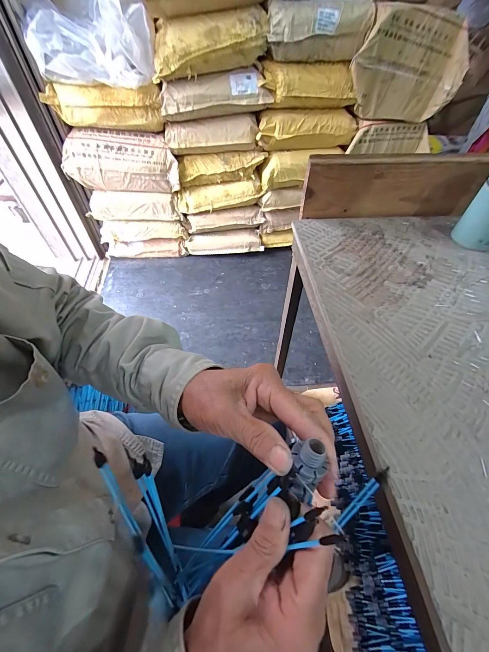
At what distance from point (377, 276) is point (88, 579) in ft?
1.495

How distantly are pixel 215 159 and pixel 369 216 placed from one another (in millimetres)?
988

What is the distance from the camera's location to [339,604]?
24.55 inches

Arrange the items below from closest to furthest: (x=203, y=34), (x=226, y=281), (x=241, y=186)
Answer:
(x=203, y=34) < (x=241, y=186) < (x=226, y=281)

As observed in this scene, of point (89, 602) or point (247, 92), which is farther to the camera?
point (247, 92)

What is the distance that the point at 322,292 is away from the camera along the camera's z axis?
37.5 cm

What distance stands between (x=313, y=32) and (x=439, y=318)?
48.77 inches

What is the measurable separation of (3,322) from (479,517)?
395mm

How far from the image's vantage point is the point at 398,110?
1.157m

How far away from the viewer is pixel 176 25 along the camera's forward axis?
3.097 feet

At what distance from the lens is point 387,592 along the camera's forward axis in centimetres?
49.8

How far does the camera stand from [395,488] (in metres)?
0.238

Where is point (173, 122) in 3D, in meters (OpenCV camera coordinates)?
(-0.286, -0.825, 1.137)

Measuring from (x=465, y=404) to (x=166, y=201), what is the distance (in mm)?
1392

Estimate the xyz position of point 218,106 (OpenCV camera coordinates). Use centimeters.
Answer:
(-10.2, -85.3, 108.9)

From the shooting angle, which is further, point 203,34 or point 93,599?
point 203,34

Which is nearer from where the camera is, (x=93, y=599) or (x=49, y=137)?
(x=93, y=599)

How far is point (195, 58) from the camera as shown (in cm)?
99.9

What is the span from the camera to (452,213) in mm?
503

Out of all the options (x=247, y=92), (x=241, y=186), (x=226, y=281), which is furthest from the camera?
(x=226, y=281)

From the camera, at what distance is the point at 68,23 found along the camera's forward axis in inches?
34.41

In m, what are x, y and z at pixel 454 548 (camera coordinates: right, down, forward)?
(0.161, 0.171, 0.214)

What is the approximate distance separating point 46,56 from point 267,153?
0.821 metres
